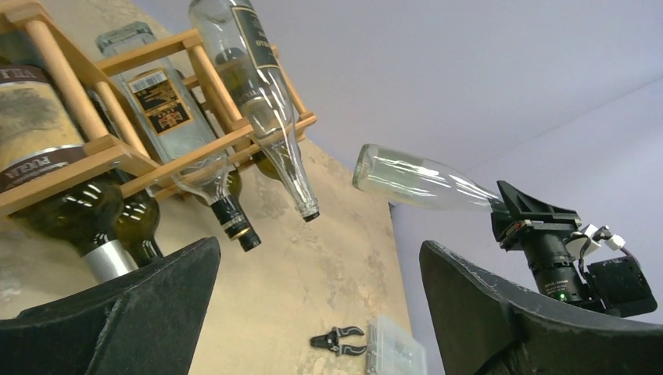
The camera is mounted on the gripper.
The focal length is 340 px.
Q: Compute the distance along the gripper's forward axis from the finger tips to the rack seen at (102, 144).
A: approx. 4 in
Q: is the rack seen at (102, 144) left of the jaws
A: yes
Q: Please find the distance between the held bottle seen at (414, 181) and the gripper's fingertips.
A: approx. 17 in
